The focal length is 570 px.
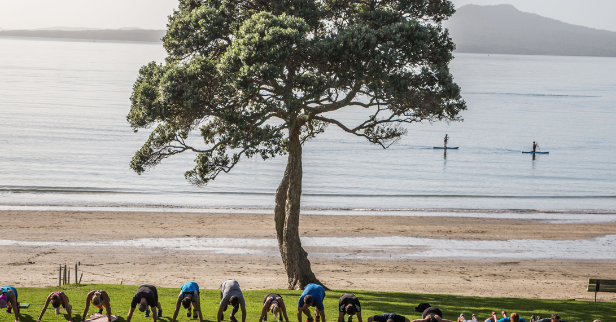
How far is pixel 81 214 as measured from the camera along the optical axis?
3936 cm

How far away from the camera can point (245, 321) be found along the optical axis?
15.1 meters

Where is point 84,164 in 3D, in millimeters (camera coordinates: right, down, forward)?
(-23469, 436, 61832)

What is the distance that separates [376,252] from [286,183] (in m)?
10.3

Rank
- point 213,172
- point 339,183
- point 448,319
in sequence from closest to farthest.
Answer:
point 448,319 → point 213,172 → point 339,183

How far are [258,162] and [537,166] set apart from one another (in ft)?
110

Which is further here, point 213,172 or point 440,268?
point 440,268

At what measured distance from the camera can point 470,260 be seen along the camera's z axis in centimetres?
2925

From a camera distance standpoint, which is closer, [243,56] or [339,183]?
[243,56]

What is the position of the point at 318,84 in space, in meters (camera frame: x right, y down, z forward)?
(0.34, -2.49, 18.70)

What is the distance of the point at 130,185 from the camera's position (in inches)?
2064

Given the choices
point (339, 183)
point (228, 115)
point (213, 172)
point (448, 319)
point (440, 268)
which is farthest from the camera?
point (339, 183)

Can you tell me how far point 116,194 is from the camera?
47669mm

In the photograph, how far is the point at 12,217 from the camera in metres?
37.6

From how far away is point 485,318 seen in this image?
16340 millimetres

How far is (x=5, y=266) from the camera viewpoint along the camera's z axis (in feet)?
87.0

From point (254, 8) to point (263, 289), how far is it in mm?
10363

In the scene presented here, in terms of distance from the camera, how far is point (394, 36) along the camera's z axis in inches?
734

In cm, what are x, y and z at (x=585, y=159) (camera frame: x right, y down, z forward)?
(3538, -16, 7128)

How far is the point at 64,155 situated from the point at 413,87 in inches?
2215

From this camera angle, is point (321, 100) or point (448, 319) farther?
point (321, 100)

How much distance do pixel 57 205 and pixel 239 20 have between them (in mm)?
28057

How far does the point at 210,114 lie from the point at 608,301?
16413 millimetres
